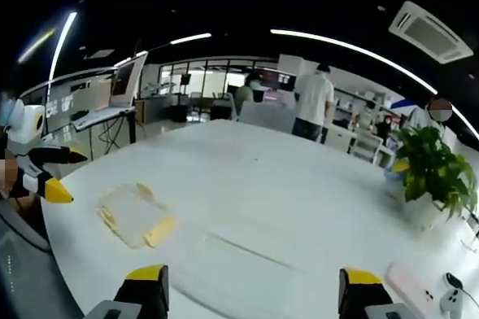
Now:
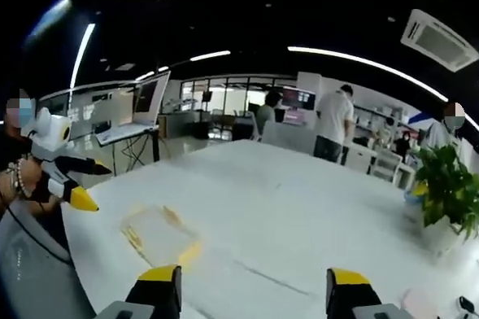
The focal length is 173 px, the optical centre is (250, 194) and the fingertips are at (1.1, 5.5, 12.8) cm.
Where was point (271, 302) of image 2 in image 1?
[250, 275]
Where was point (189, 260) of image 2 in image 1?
[162, 234]
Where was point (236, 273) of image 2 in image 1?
[213, 247]
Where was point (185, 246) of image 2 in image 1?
[159, 219]
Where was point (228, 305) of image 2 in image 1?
[206, 280]
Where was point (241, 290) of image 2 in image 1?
[218, 263]
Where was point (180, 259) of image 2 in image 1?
[153, 232]
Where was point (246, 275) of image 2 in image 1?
[223, 249]
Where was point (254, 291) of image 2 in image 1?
[233, 265]
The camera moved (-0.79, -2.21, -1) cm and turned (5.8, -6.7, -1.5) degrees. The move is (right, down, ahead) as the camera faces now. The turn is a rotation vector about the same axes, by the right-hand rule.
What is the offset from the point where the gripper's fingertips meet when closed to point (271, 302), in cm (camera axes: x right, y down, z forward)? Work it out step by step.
In image 1: (250, 275)
Lens distortion: too large to triangulate
Estimated depth ≈ 21.3 cm
Right of the camera ≈ 2.9 cm
Down from the camera ≈ 15.6 cm
Offset = (right, down, depth) − fingertips = (2.9, 15.6, 21.3) − (1.1, 5.5, 12.8) = (1.8, 10.1, 8.5) cm
Would closing now pinch that exact spot? no
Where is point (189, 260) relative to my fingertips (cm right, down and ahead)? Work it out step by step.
In image 1: (162, 234)
Lens distortion: too large to triangulate
Estimated depth ≈ 26.2 cm
Right of the camera ≈ -10.3 cm
Down from the camera ≈ 11.2 cm
Offset = (right, down, depth) − fingertips = (-10.3, 11.2, 26.2) − (1.1, 5.5, 12.8) = (-11.4, 5.7, 13.4) cm
Would closing now pinch that exact spot? no
